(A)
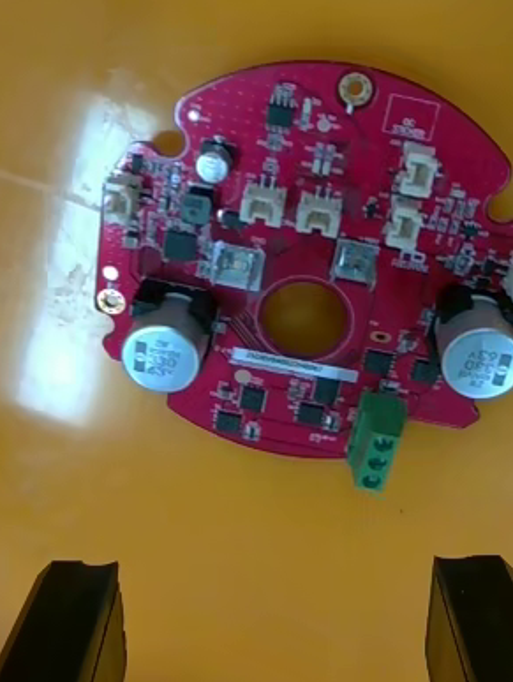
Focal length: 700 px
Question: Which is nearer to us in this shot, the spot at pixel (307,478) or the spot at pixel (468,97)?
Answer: That would be the spot at pixel (468,97).

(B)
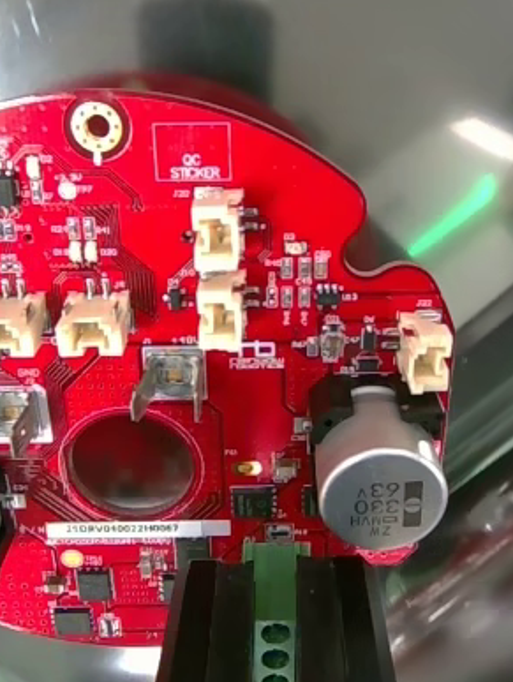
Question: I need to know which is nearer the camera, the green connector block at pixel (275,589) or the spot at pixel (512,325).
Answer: Going with the green connector block at pixel (275,589).

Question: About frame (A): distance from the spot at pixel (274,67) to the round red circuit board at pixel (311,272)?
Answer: 42 mm

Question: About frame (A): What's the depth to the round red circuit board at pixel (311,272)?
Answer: The round red circuit board at pixel (311,272) sits about 143 mm away.

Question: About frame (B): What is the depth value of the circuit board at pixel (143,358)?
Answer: Estimated at 101 mm.

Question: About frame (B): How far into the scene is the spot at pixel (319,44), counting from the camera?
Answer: Depth: 101 mm.

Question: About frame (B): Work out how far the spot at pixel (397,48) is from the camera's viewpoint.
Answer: Roughly 102 mm from the viewpoint.

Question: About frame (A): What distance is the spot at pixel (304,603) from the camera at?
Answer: Somewhere near 188 mm.

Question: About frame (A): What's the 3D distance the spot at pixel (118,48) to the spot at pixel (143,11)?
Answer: Roughly 9 mm.

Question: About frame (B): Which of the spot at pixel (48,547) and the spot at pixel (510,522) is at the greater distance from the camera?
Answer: That's the spot at pixel (510,522).

